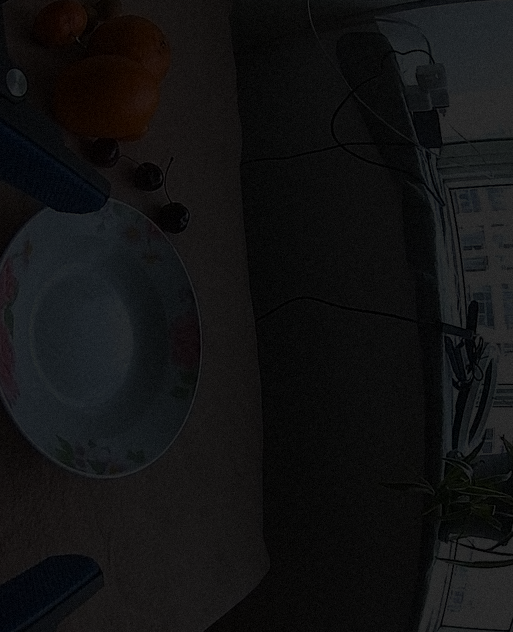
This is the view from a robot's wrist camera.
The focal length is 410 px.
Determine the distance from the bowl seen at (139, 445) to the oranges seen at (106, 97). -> 9.4 inches
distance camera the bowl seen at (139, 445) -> 10.2 inches
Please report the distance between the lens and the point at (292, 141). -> 23.4 inches
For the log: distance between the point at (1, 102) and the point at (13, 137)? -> 0.3 inches
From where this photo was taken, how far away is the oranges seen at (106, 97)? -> 9.3 inches
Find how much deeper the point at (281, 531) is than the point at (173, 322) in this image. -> 10.5 inches
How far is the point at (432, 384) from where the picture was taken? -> 19.5 inches
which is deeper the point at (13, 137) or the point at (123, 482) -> the point at (123, 482)
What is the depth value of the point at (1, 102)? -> 2.5 inches
